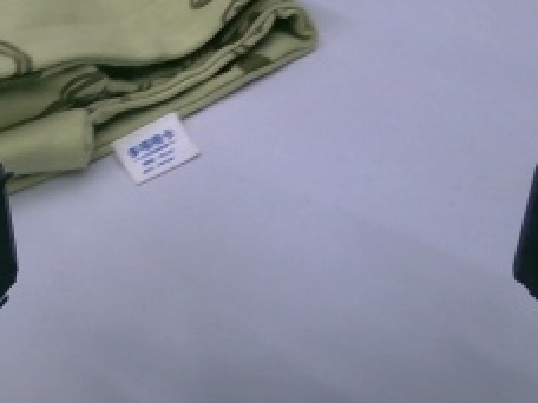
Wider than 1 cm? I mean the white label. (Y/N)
Y.
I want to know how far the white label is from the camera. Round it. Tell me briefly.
18 cm from the camera.
